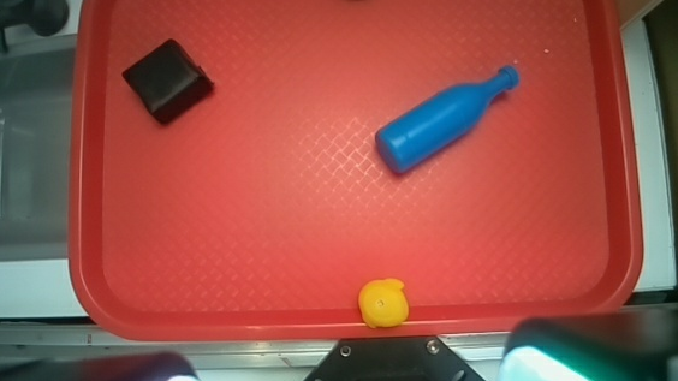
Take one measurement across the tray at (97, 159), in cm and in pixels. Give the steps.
Physical size: about 41.2 cm
Opposite edges: (72, 141), (634, 141)
Apparent size = 634 - 72 = 562 px
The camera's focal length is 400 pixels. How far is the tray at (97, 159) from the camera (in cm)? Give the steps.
Distance = focal length * physical size / apparent size = 400 * 41.2 / 562 = 29.3 cm
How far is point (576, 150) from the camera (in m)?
0.30
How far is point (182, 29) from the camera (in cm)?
29.0
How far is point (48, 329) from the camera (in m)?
0.28
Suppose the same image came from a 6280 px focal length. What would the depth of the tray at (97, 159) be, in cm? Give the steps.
Distance = focal length * physical size / apparent size = 6280 * 41.2 / 562 = 460.4 cm
